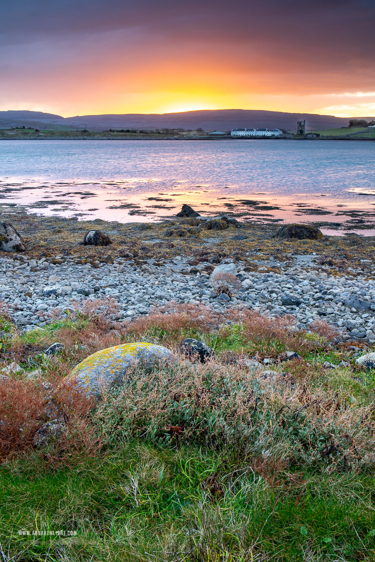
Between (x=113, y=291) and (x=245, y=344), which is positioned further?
(x=113, y=291)

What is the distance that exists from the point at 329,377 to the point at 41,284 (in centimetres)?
799

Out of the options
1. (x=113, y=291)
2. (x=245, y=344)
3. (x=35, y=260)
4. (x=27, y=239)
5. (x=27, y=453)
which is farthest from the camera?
(x=27, y=239)

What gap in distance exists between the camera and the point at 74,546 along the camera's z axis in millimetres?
2158

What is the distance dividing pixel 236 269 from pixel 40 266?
6697 mm

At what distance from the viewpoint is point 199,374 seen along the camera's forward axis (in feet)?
12.7

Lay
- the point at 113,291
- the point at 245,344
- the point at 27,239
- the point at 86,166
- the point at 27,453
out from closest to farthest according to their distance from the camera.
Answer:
the point at 27,453
the point at 245,344
the point at 113,291
the point at 27,239
the point at 86,166

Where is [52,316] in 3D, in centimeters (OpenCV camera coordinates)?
(-290, 76, 736)

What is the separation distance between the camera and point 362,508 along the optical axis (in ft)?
8.22

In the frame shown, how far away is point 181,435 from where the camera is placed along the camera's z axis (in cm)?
325

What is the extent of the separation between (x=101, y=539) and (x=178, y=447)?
1.11 m

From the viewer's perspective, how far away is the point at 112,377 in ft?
12.4

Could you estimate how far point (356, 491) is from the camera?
108 inches

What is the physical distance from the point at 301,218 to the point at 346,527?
2196cm

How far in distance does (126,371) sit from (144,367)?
0.25m

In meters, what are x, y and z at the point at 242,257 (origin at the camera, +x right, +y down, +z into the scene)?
(2.15, -0.93, 13.49)

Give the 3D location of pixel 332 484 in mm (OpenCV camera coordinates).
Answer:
(1159, 1637, 2748)

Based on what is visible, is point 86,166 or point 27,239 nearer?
point 27,239

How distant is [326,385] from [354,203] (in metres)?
27.3

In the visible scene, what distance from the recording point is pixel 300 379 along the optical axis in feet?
14.7

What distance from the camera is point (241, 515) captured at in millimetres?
2346

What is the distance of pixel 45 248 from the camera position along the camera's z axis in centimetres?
1403

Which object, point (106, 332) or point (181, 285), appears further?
point (181, 285)
